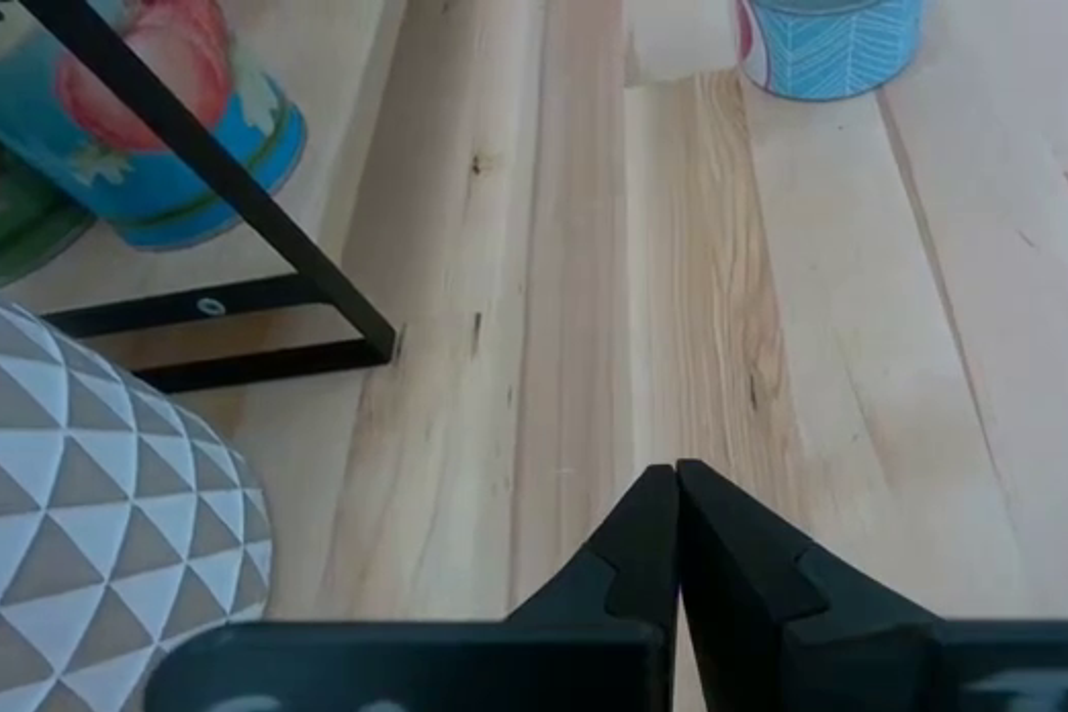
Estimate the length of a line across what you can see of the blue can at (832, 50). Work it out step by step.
Real size ≈ 5.8 cm
Opposite edges: (741, 50), (915, 50)
Size in pixels = 915 - 741 = 174 px
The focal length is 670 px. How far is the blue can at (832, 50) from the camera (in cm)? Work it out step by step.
Distance = focal length × real size / size in pixels = 670 × 5.8 / 174 = 22.3 cm
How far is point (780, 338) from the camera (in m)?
0.188
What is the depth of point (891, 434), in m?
0.168
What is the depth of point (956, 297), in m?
0.183
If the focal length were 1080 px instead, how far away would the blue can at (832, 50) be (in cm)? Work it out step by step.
Distance = focal length × real size / size in pixels = 1080 × 5.8 / 174 = 36.0 cm
